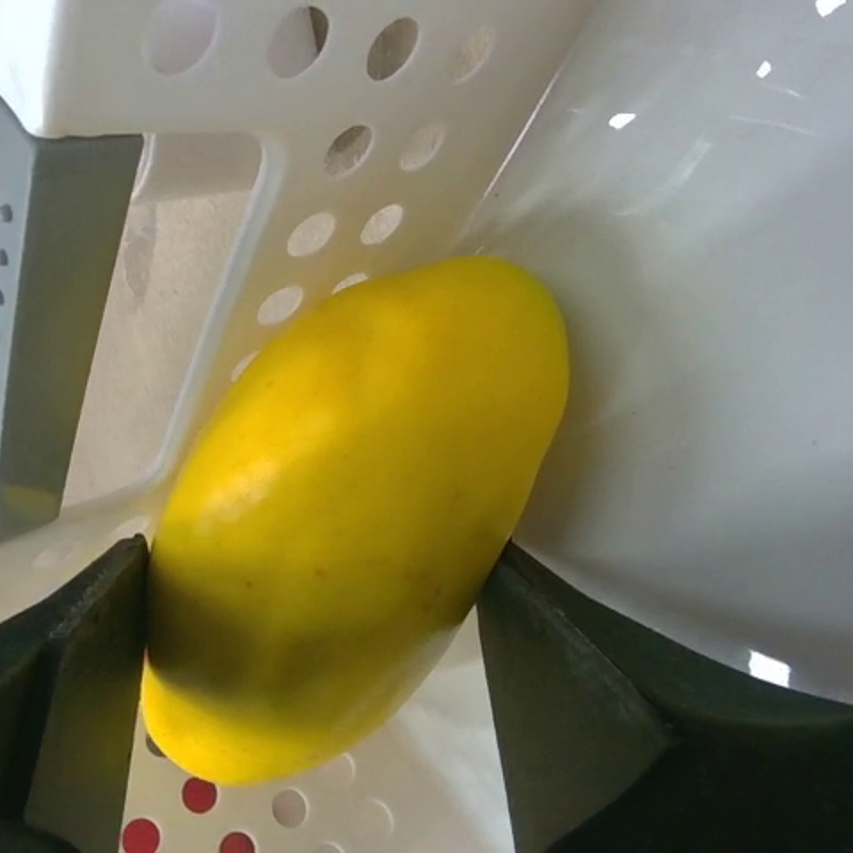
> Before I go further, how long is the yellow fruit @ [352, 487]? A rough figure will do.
102 mm.
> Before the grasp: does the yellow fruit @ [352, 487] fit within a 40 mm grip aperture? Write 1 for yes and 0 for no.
0
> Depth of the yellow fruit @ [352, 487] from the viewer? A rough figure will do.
112 mm.
